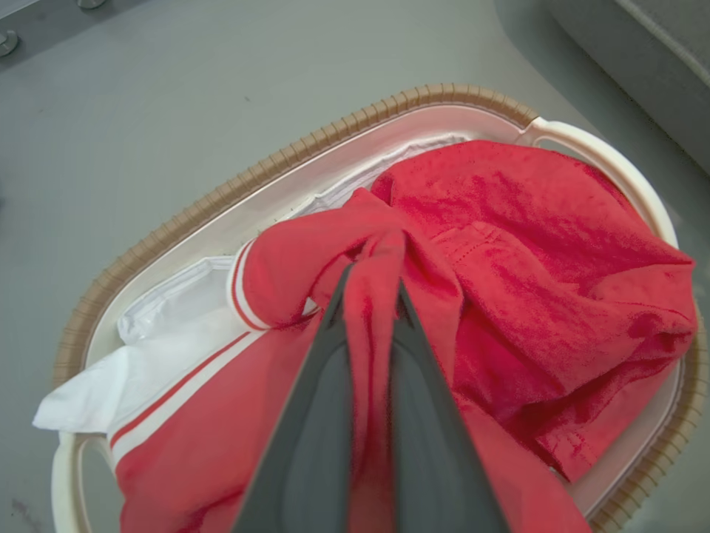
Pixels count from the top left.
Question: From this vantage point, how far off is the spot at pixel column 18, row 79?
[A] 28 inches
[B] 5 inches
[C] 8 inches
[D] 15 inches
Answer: D

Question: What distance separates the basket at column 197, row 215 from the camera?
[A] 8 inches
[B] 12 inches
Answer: A

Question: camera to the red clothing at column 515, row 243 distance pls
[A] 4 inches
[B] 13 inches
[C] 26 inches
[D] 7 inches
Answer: D

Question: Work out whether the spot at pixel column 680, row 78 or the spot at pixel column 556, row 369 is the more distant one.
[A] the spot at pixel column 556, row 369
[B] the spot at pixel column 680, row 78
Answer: B

